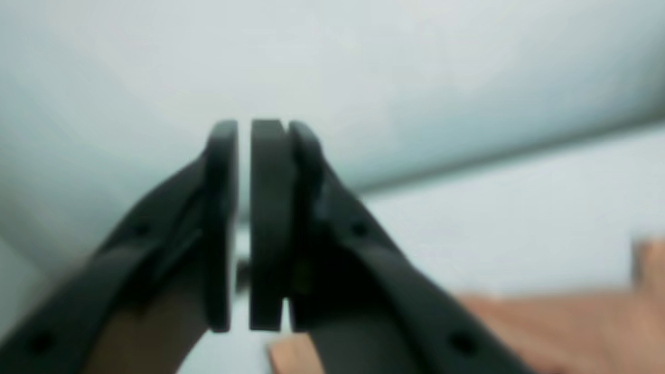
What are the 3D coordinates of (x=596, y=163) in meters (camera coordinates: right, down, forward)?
(0.298, -0.027, 0.614)

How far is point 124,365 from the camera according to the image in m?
0.068

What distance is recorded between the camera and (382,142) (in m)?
0.670

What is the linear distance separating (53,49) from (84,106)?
8.0 cm

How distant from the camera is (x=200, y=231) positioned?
9.0cm

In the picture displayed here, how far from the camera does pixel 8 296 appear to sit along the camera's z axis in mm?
673

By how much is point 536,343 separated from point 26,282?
2.315 ft

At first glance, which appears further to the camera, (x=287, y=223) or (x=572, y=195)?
(x=572, y=195)

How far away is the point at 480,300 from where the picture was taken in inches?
20.83

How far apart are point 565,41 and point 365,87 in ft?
0.754

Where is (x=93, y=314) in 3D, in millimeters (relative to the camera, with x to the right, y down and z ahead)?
(-32, 17, 62)

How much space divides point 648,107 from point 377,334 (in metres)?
0.747

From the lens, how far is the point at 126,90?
0.553m

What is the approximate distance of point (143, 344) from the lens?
0.075 m

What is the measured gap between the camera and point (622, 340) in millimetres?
476

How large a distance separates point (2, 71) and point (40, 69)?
4.4 cm

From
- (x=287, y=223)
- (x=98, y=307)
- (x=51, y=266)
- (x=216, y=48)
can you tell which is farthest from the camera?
(x=51, y=266)

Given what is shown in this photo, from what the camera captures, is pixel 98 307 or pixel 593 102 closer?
pixel 98 307

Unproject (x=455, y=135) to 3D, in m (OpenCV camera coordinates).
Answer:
(0.159, -0.068, 0.682)

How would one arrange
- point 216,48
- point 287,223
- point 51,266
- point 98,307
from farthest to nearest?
point 51,266 → point 216,48 → point 287,223 → point 98,307

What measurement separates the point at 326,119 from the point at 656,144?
373 mm

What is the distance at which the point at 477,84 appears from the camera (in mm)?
629

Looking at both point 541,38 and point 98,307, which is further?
point 541,38
